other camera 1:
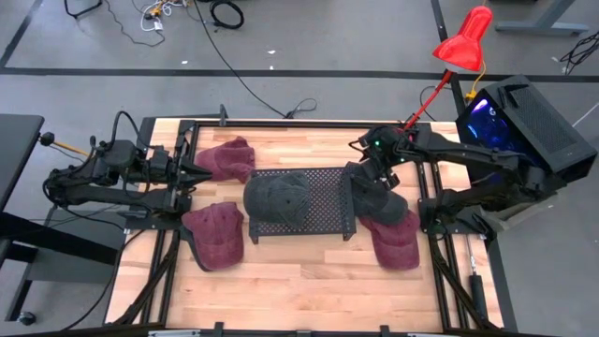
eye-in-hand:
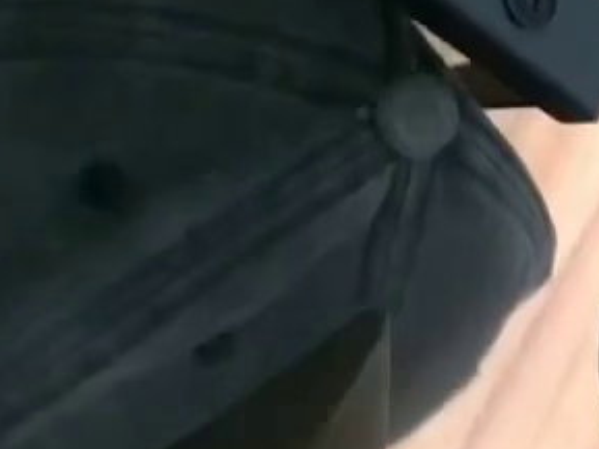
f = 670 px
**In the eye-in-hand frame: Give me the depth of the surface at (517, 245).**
5.9 inches

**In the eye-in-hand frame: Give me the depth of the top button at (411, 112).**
5.3 inches

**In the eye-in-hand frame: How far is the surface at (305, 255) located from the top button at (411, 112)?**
1.5 inches

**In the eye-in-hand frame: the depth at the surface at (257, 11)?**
5.6 inches

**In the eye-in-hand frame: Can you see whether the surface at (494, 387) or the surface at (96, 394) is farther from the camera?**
The surface at (494, 387)

